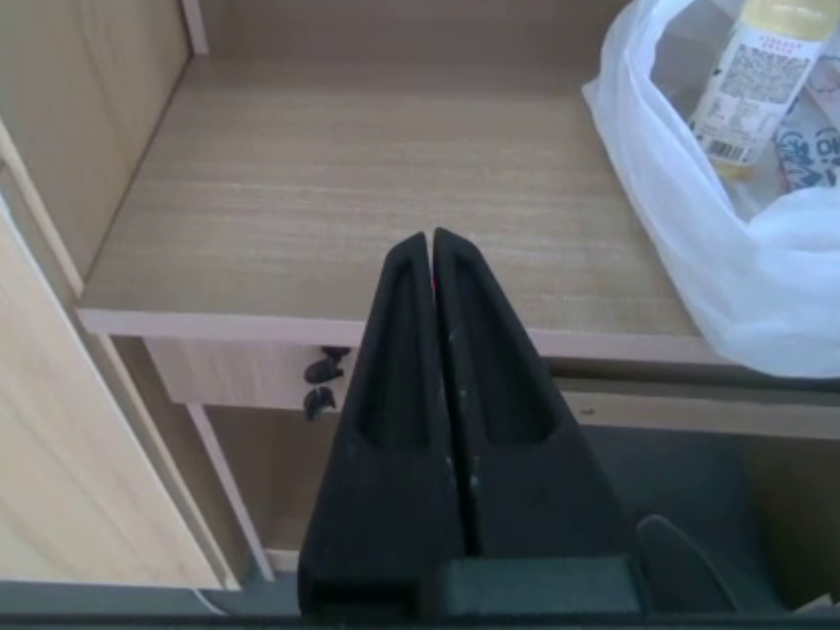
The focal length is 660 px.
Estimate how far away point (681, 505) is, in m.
1.068
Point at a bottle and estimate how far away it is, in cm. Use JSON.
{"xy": [793, 8], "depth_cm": 43.2}
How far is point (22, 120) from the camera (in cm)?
36.3
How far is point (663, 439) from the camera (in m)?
1.140
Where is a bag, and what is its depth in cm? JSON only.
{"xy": [801, 268], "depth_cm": 34.5}
